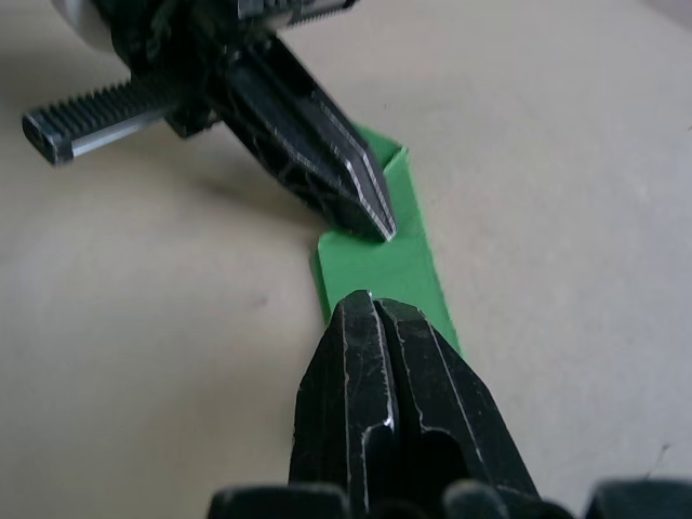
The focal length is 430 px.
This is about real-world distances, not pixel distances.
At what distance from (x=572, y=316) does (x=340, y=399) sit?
0.110m

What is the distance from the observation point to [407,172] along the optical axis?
0.172 m

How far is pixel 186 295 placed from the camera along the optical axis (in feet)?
0.457

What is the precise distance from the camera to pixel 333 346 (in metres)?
0.072

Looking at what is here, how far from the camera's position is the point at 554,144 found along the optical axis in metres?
0.188

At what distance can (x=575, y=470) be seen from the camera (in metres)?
0.114

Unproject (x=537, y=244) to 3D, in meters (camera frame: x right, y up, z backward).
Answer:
(0.071, 0.005, -0.156)

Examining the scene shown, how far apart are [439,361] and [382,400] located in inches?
0.51

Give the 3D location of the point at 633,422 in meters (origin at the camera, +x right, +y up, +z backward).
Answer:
(0.083, -0.048, -0.122)

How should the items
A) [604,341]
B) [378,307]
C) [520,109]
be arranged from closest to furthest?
[378,307]
[604,341]
[520,109]

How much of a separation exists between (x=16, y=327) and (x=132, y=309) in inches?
1.37

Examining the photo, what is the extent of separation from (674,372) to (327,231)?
0.397ft

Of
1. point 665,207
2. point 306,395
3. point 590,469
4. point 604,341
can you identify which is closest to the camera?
point 306,395

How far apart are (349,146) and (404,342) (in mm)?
84

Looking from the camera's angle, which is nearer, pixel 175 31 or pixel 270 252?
pixel 175 31

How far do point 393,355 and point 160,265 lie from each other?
0.104 metres

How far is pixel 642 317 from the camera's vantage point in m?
0.141

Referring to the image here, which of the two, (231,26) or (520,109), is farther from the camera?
(520,109)

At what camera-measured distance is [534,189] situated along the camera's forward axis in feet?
0.565

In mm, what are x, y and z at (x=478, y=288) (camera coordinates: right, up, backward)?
(45, -11, -146)

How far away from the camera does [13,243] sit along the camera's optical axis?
14.8 cm

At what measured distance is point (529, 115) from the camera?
0.199m
